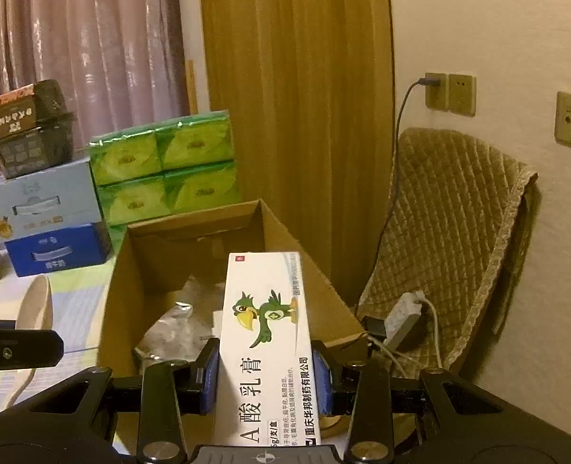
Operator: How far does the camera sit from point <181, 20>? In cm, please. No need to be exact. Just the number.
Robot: 136
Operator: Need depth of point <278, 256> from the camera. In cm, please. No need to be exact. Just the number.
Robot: 18
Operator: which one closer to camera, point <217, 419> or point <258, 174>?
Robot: point <217, 419>
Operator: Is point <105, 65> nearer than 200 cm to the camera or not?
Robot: yes
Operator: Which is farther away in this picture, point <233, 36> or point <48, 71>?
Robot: point <48, 71>
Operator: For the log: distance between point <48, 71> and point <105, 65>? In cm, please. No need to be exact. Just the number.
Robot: 28
